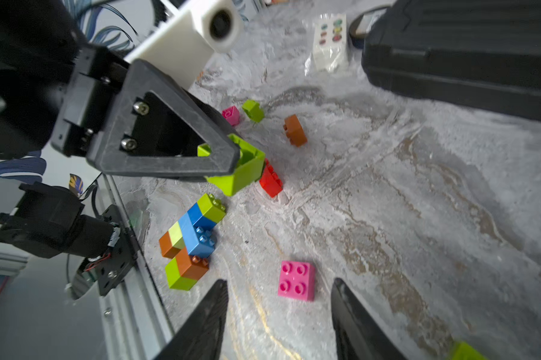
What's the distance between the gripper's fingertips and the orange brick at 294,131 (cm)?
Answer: Around 22.5 centimeters to the orange brick at 294,131.
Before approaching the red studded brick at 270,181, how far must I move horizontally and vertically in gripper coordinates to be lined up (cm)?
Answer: You'd move 1.5 centimeters to the left and 3.6 centimeters down.
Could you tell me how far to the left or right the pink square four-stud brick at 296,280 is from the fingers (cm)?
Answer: I'd say 1.5 centimeters to the right.
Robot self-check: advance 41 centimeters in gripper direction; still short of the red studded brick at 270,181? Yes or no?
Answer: no
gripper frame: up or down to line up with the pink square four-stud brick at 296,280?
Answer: It's down in the gripper's frame.
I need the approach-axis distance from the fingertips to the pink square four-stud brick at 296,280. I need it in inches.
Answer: I'd say 2.9 inches.
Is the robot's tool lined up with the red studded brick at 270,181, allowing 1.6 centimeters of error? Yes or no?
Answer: no
